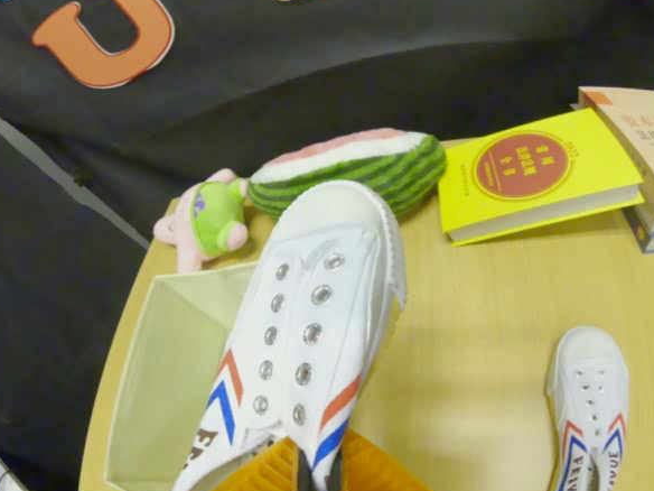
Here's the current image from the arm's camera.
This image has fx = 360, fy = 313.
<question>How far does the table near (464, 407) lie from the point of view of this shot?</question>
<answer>32.7 cm.</answer>
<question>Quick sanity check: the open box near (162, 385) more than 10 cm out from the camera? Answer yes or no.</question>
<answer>Yes.</answer>
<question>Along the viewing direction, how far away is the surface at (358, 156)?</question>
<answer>44.6 cm.</answer>
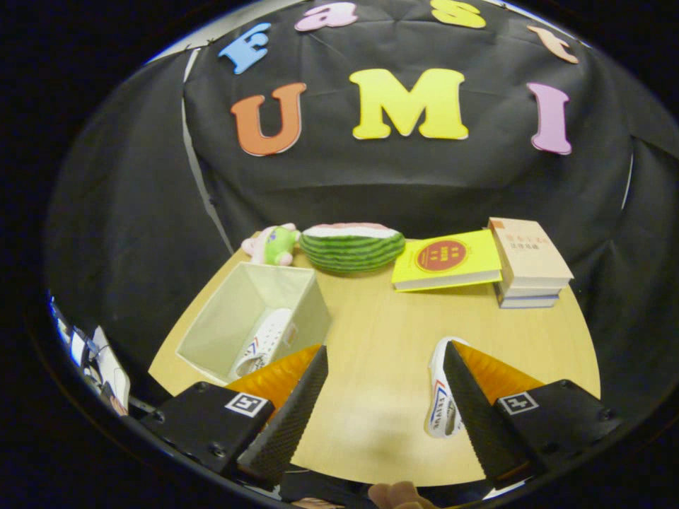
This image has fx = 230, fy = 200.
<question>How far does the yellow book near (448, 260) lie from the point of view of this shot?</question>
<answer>50.3 cm.</answer>
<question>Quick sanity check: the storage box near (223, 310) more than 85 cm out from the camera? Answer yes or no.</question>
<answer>No.</answer>
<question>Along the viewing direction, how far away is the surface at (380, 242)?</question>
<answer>56.1 cm.</answer>
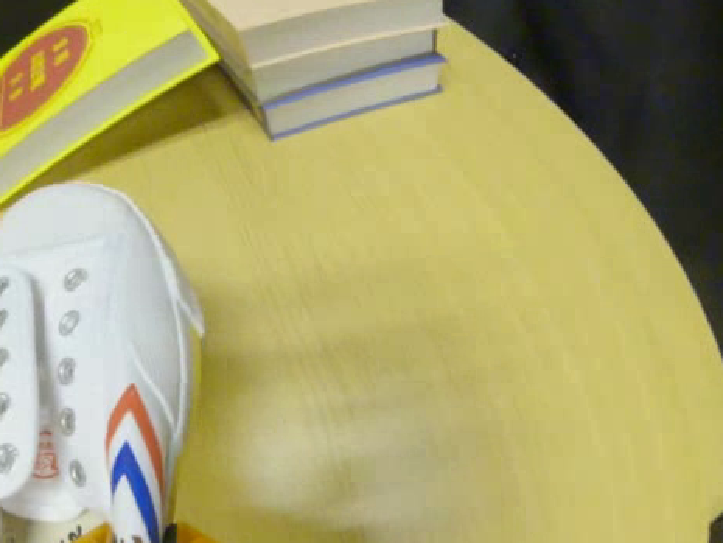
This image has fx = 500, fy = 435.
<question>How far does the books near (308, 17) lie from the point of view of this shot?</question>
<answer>29.1 cm.</answer>
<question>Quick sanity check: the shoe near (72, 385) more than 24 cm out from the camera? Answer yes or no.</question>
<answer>No.</answer>
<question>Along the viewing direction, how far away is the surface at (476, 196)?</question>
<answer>37.5 cm.</answer>
